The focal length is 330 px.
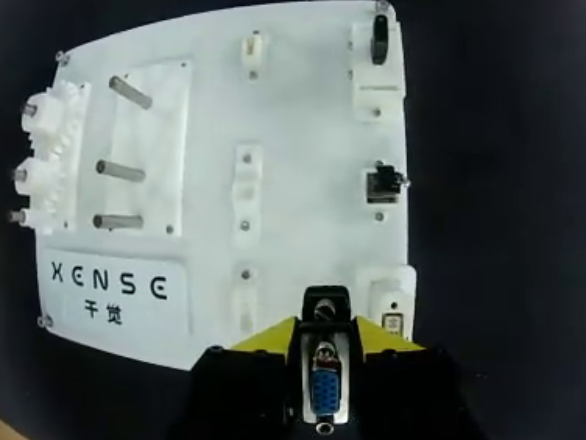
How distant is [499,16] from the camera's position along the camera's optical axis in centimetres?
18.1

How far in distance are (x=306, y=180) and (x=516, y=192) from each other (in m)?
0.140

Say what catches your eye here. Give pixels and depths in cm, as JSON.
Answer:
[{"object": "white socket block", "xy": [393, 297], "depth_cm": 12.9}, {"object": "multi-pin plug", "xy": [324, 393], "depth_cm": 8.6}]

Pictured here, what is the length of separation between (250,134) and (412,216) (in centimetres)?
11.1

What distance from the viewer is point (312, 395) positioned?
0.289 ft

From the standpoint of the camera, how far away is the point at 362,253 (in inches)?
7.41

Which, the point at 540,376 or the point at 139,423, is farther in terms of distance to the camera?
the point at 139,423

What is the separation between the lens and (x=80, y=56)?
0.225 m

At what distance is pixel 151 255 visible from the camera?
207 mm

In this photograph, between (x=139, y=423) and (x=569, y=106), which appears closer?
(x=569, y=106)

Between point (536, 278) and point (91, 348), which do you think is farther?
point (91, 348)

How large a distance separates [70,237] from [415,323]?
25.9 centimetres

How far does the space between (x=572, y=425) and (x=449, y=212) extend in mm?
240

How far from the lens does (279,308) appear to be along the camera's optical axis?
195 mm

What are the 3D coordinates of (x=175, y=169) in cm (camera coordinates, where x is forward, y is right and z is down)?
(20.1, -7.6, -3.1)

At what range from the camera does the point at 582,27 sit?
16.7 cm

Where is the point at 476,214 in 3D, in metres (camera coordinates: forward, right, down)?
(0.186, 0.115, -0.002)

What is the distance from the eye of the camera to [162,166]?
0.660 feet
